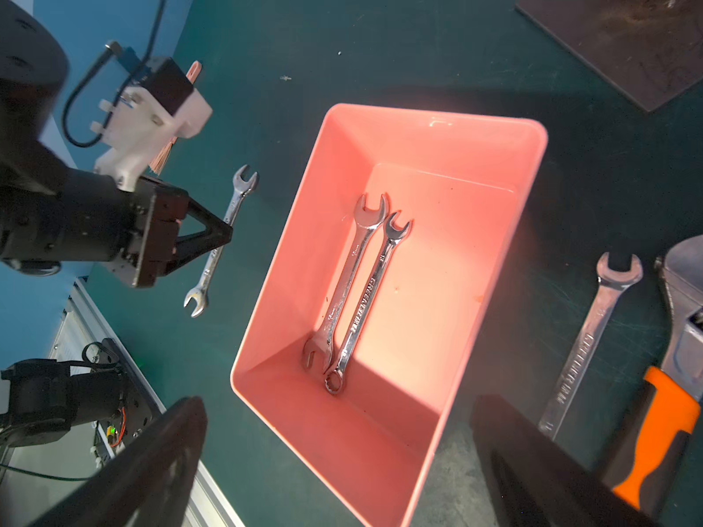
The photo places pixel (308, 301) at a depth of 29.2cm.
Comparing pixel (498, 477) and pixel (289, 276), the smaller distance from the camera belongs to pixel (498, 477).
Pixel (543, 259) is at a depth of 23.1cm.
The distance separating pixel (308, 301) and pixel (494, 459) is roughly 21.8cm.
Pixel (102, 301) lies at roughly 51.7cm from the camera.
